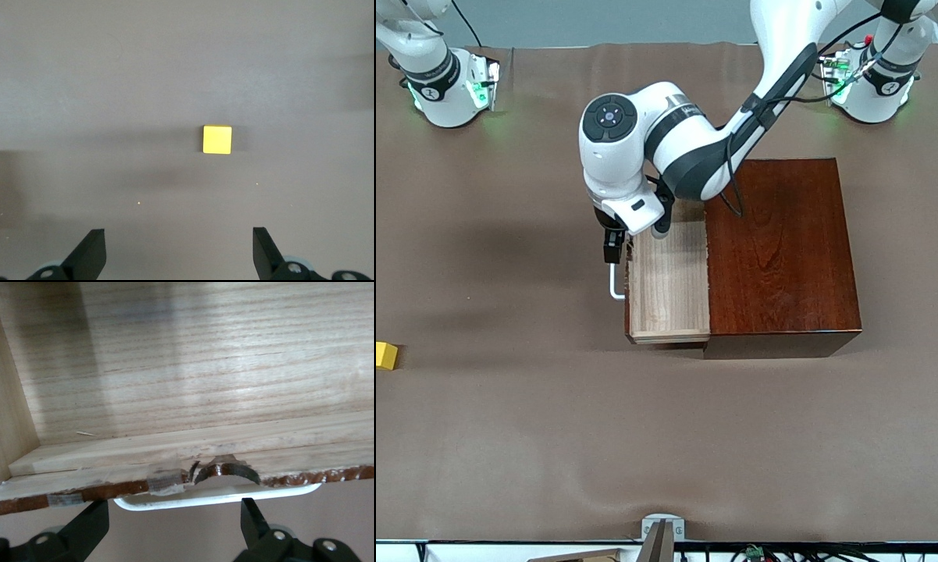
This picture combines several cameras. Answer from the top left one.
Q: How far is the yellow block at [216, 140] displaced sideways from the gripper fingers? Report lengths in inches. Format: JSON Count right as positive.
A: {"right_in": 2.0}
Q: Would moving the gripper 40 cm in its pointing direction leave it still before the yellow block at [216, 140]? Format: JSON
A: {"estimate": false}
